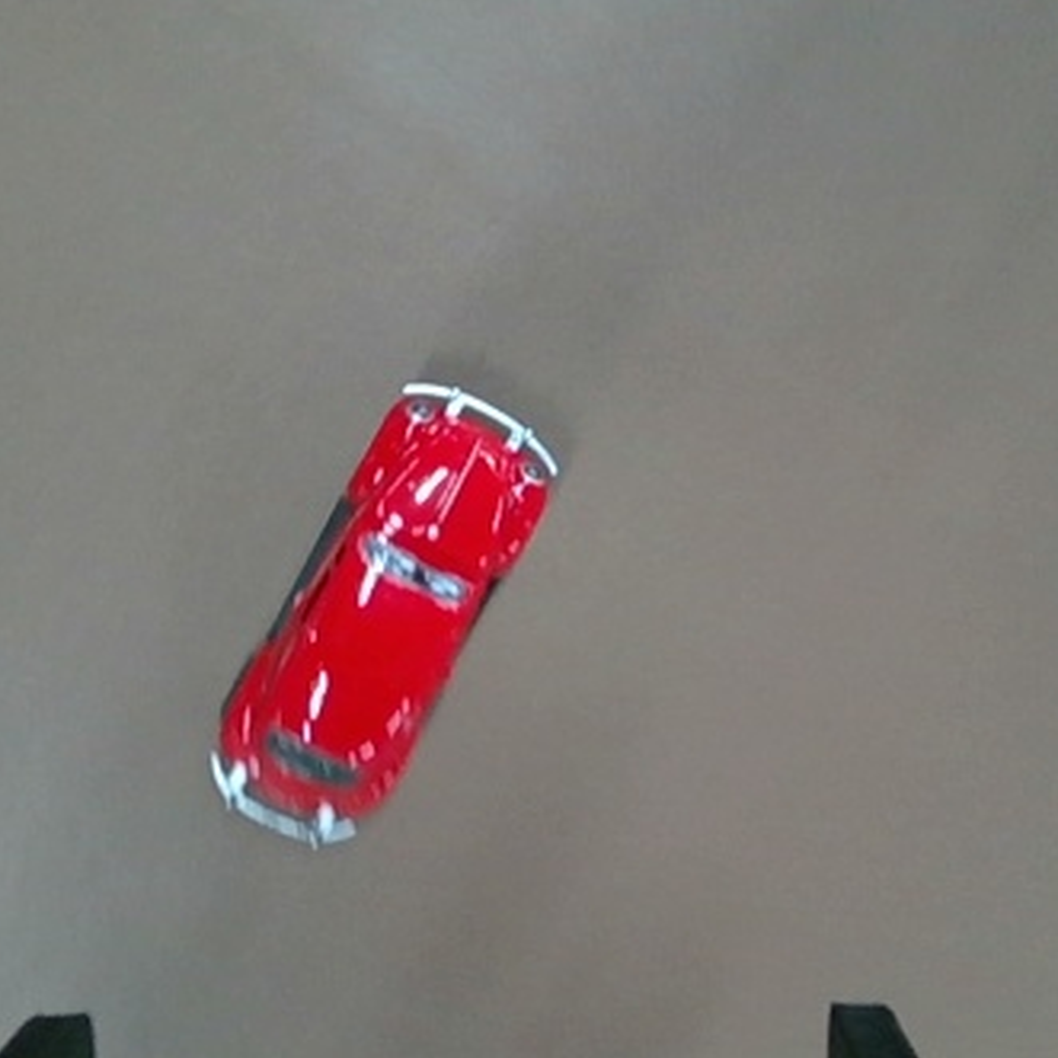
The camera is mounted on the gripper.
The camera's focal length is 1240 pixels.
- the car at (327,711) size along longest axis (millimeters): 121
